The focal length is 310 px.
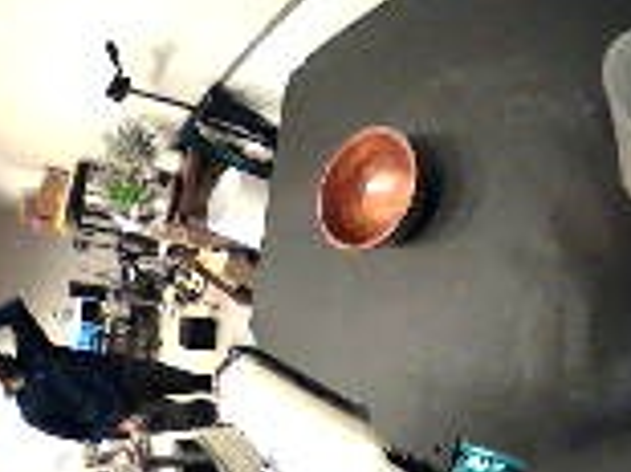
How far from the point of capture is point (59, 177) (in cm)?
201.9

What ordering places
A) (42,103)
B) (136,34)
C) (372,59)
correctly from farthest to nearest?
(42,103), (136,34), (372,59)

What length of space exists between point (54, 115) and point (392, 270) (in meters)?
1.846

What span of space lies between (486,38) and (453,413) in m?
0.559

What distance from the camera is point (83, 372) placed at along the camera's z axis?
109.2 cm

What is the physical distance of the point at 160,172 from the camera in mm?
1496

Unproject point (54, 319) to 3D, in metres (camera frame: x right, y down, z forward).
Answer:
(-4.755, 1.558, 4.442)

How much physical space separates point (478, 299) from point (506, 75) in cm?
32.4

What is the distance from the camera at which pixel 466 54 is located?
459mm

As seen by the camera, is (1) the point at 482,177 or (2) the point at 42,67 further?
(2) the point at 42,67

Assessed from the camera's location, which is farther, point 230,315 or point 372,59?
point 230,315

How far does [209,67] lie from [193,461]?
288.6 centimetres

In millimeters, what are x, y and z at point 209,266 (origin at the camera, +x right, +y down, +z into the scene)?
(-748, 218, 2133)

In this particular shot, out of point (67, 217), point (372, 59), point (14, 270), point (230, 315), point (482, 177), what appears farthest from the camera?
point (14, 270)

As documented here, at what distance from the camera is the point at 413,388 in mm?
404

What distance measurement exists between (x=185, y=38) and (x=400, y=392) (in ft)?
3.578

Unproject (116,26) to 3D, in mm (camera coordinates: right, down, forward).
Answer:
(-613, -682, 751)

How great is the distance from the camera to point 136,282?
4.318 m

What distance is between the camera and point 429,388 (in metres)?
0.387

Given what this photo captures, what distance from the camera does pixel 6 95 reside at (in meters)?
1.035

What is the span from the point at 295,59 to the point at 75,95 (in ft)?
3.472

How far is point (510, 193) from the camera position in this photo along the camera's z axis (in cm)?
37.0

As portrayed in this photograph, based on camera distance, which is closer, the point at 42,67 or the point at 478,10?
the point at 478,10
